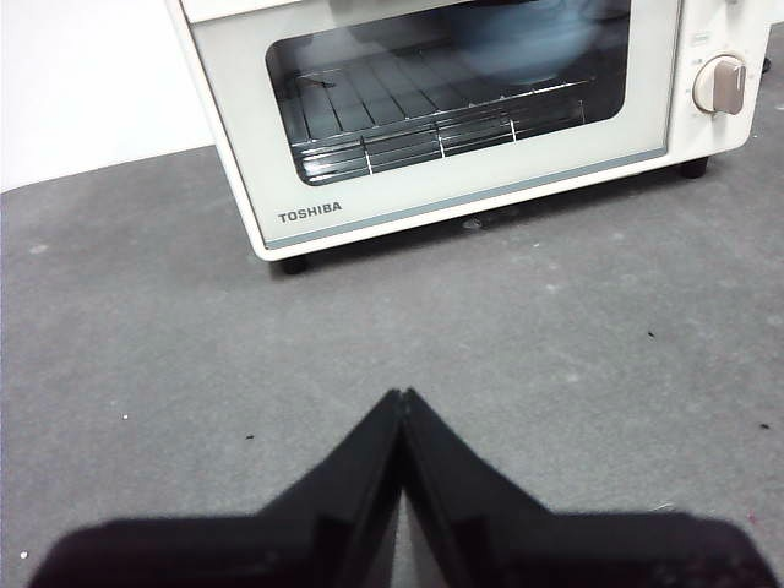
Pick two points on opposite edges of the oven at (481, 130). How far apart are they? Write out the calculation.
Actual size ≈ 36.4 cm
Edges: (213, 130), (749, 130)
Apparent size = 749 − 213 = 536 px
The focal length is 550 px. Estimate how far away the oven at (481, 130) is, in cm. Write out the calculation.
Distance = focal length × actual size / apparent size = 550 × 36.4 / 536 = 37.4 cm
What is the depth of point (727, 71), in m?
0.36
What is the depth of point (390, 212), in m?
0.38
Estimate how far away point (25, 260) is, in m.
0.49
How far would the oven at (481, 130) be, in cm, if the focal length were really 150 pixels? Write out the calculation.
Distance = focal length × actual size / apparent size = 150 × 36.4 / 536 = 10.2 cm
